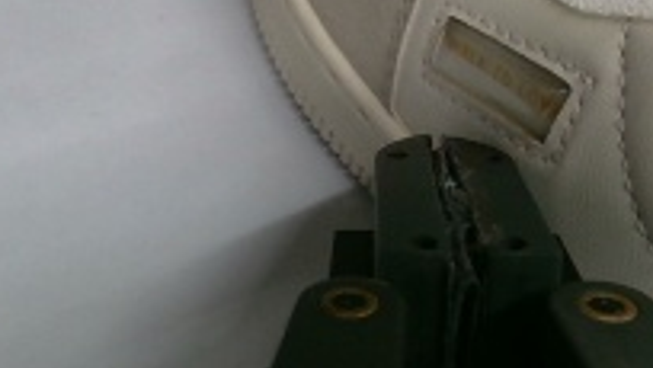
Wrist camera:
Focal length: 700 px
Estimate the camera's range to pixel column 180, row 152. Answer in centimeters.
13.0cm.

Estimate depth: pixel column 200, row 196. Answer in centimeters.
12.7cm.

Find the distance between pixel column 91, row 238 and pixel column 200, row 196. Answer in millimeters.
20mm.

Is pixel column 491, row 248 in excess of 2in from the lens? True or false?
True.

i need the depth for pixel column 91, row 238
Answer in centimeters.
11.8cm.

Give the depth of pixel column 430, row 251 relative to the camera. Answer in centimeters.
7.7cm.

